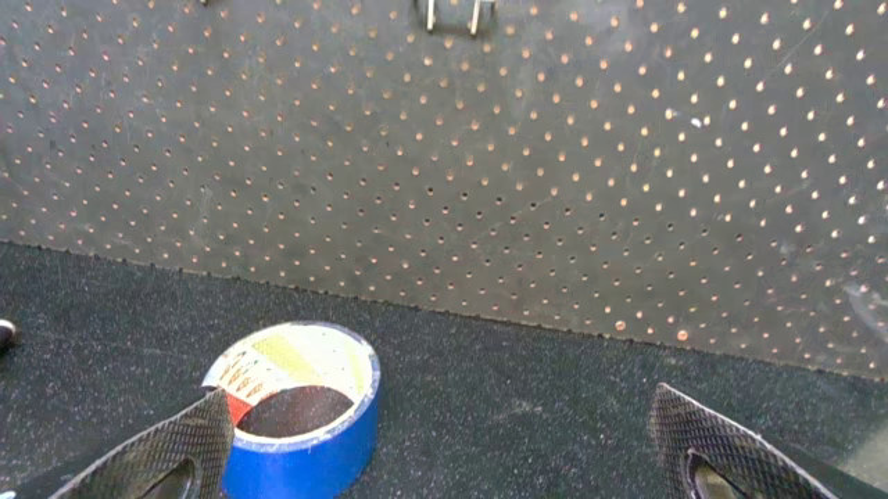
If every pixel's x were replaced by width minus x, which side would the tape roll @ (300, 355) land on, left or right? Right.
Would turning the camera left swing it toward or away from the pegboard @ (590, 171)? Away from.
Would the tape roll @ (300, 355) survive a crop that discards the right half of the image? Yes.
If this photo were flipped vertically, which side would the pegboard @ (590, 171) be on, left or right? Right.
